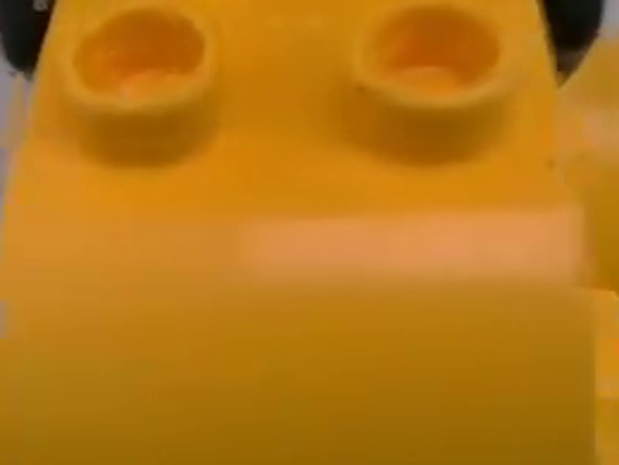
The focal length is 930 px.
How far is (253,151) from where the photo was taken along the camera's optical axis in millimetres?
55

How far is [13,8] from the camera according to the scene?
6.9 centimetres

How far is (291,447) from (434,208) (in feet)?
0.05

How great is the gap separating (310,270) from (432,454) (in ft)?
0.04

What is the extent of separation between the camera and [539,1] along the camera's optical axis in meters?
0.06

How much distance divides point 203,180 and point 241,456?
1.5 cm

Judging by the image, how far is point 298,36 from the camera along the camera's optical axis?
0.198ft

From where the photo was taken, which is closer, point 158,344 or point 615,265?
point 158,344

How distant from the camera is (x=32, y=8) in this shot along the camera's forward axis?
68mm

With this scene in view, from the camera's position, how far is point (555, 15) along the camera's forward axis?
6.6cm

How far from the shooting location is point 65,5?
2.38 inches

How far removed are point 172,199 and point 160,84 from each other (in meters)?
0.01

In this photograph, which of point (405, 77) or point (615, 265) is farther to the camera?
point (615, 265)

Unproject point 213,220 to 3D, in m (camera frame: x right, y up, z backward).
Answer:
(-0.005, 0.001, -0.052)

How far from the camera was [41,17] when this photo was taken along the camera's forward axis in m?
0.07

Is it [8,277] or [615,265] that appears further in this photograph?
[615,265]

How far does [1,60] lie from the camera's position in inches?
5.60

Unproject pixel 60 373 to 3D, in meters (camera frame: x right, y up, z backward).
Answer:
(-0.014, -0.008, -0.051)

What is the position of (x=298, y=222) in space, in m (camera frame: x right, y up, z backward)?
(-0.001, 0.001, -0.051)
